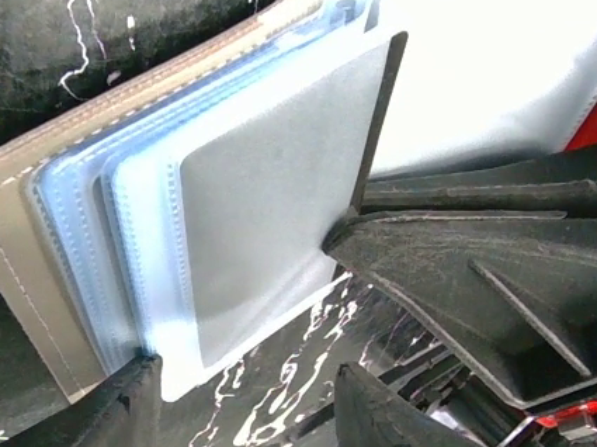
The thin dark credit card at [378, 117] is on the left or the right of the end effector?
Right.
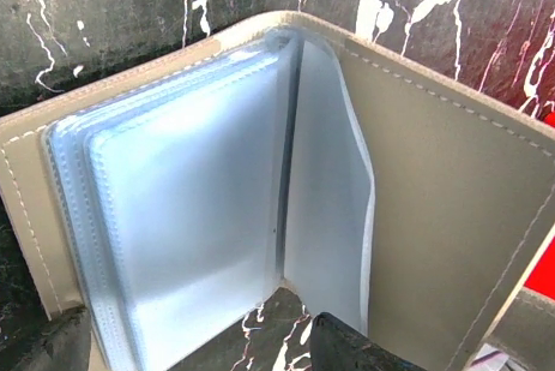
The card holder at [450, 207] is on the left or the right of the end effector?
Right.
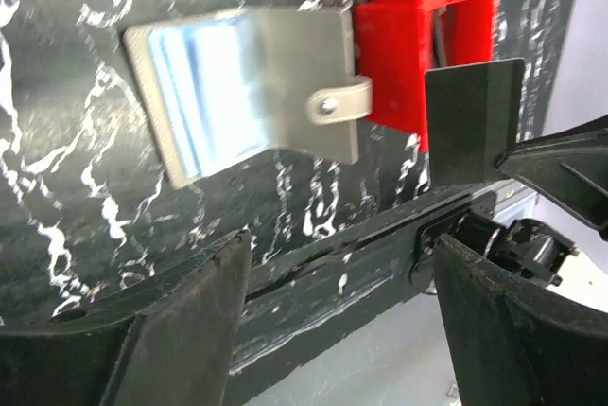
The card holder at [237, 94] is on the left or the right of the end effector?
Left.
